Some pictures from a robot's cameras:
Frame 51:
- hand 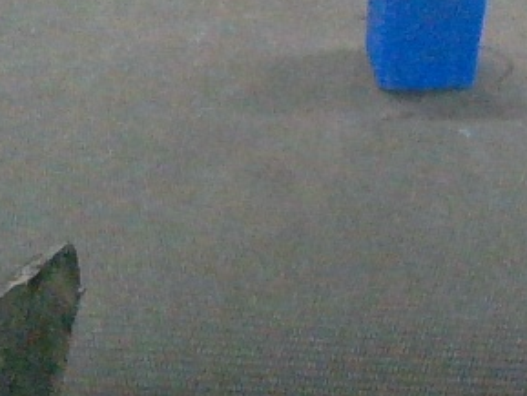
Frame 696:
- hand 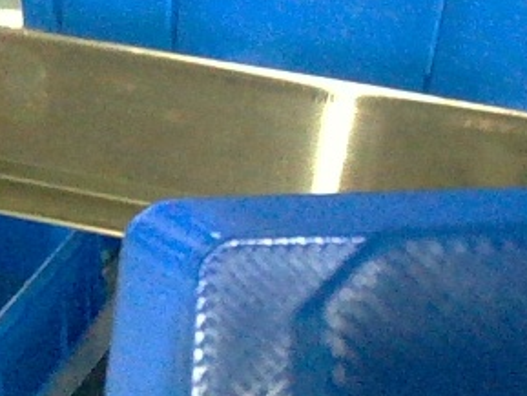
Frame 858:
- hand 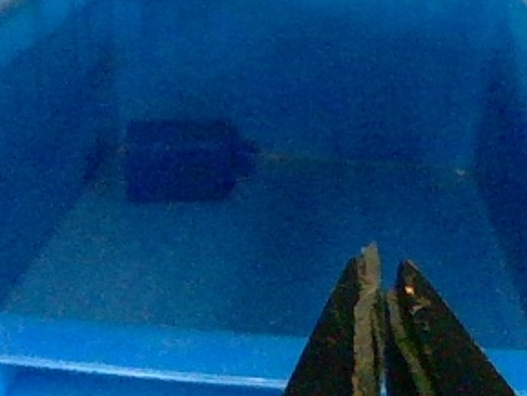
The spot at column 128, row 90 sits 58 cm from the camera.
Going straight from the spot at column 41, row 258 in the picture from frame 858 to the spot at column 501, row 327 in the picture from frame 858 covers 28 cm.
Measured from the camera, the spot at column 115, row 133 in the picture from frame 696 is 35 cm away.
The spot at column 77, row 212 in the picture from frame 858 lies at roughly 52 cm from the camera.
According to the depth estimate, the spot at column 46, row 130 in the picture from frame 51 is 33 cm from the camera.
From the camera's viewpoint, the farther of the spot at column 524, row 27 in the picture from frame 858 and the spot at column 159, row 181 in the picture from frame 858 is the spot at column 159, row 181 in the picture from frame 858.
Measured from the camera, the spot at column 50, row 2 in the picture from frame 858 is 45 cm away.
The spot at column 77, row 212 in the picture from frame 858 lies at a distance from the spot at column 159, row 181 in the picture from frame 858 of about 6 cm.
